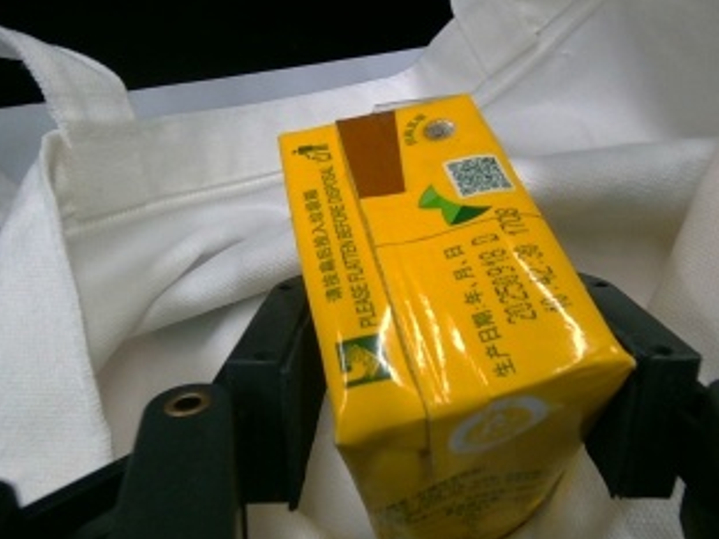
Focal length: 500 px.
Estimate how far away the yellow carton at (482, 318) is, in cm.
6.5
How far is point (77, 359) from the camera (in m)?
0.095
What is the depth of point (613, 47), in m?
0.177
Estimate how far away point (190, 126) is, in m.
0.176
